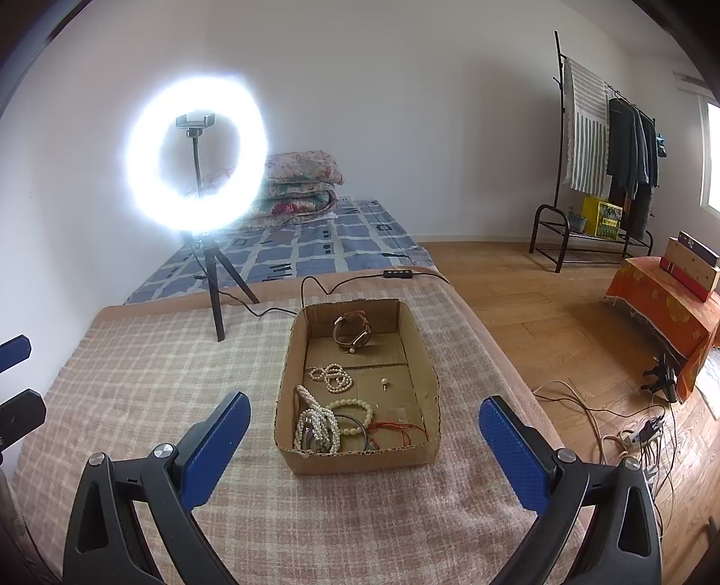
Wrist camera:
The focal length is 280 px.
What's the depth of the brown-strapped watch located at <352, 332> in this frame? Give it in inches. 18.0 inches
quick q: the bed located at <293, 252> farther from cam than the open cardboard box located at <360, 459>? Yes or no? yes
Measure how far the open cardboard box located at <360, 459> and the bed located at <293, 252> are from each other. Give it in inches. 29.9 inches
Estimate the distance that separates the spot at pixel <352, 252> and the tiny pin located at <384, 384>. Give it in inches. 22.1 inches
